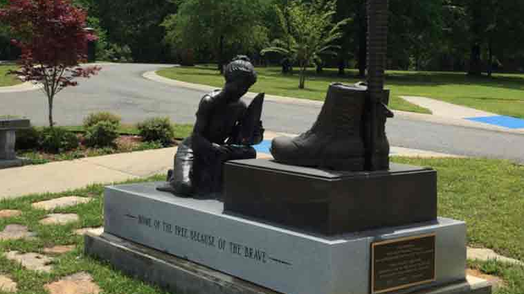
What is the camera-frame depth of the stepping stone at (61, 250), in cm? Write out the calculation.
Edge pixels: (42, 251), (75, 248)
Physical size across the view ~ 31.5 cm
Size in the image = sqrt((75 - 42)**2 + (251 - 248)**2) = 33 px
Focal length ~ 650 px
Distance = focal length * physical size / size in the image = 650 * 31.5 / 33 = 620.5 cm
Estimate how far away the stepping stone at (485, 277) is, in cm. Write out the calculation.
Edge pixels: (466, 270), (504, 285)
Physical size across the view ~ 33.2 cm
Size in the image = sqrt((504 - 466)**2 + (285 - 270)**2) = 41 px
Distance = focal length * physical size / size in the image = 650 * 33.2 / 41 = 526.3 cm
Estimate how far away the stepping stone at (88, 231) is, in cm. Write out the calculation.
Edge pixels: (74, 232), (103, 230)
Physical size across the view ~ 28.1 cm
Size in the image = sqrt((103 - 74)**2 + (232 - 230)**2) = 29 px
Distance = focal length * physical size / size in the image = 650 * 28.1 / 29 = 629.8 cm
